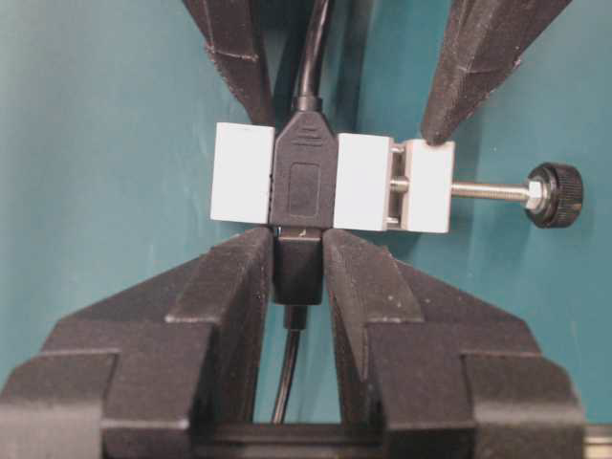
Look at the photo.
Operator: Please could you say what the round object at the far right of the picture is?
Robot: A black ridged knob
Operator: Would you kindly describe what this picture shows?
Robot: A close-up shows dark gripper fingers around a black cable connector, which sits between white blocks of a clamp with a screw, above a teal surface.
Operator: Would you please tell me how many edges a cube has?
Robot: A cube has 12 edges.
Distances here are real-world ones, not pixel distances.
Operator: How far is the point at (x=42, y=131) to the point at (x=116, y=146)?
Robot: 20 millimetres
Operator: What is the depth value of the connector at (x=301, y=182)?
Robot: 166 millimetres
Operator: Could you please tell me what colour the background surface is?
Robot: The background surface is teal.
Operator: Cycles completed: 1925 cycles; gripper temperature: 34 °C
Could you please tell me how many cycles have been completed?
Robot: 1925 cycles have been completed.
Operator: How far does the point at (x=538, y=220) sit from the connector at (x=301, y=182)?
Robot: 67 millimetres
